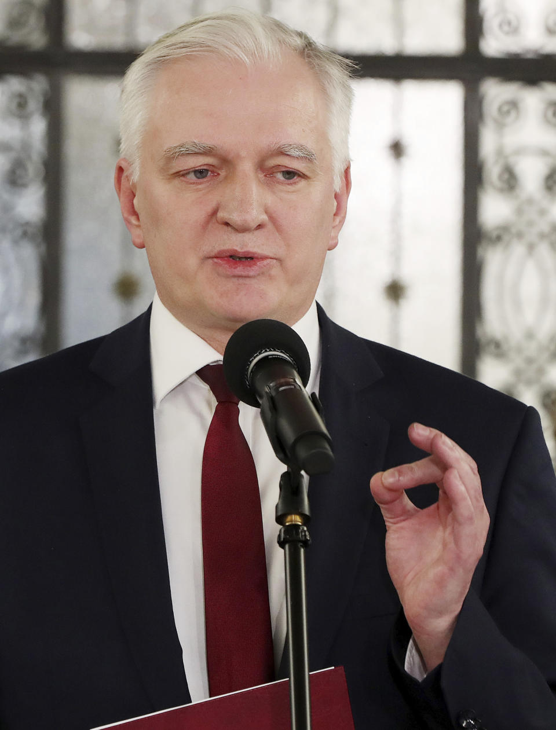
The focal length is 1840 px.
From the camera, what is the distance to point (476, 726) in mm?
2379

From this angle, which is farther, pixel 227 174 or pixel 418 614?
pixel 227 174

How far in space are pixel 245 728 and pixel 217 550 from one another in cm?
85

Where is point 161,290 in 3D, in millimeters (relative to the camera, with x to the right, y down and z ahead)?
(-207, -132, 3275)

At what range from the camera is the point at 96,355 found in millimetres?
3342

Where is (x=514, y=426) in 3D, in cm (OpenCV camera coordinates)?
(40, 11, 314)

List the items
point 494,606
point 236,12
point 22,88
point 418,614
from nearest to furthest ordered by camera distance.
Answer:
point 418,614 → point 494,606 → point 236,12 → point 22,88

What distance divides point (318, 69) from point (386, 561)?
0.97 metres

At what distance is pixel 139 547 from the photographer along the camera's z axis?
279 cm

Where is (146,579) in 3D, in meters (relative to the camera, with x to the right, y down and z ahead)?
(-0.20, 0.32, 2.73)

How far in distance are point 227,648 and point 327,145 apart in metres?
1.02

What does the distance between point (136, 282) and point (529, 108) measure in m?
1.76

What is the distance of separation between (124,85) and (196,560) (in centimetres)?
106

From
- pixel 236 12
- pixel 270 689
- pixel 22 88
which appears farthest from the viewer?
pixel 22 88

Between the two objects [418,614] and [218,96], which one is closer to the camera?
[418,614]

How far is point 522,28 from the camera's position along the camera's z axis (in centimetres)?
755

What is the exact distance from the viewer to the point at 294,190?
10.4ft

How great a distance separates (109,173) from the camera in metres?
7.41

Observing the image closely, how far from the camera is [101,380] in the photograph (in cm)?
325

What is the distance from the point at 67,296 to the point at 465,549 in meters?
5.12

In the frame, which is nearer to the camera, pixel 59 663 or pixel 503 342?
pixel 59 663

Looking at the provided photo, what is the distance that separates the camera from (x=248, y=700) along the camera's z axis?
6.52 ft

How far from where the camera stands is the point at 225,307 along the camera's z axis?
121 inches
